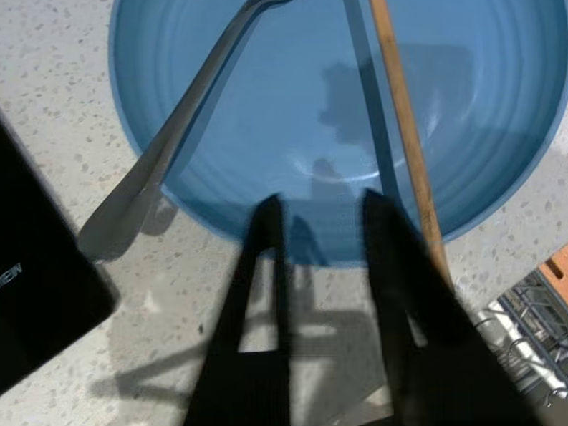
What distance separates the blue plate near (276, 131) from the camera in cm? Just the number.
23.1
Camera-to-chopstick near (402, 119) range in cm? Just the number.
19.4
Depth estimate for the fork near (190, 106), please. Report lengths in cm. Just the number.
22.4
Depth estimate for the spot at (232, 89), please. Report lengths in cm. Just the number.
23.8
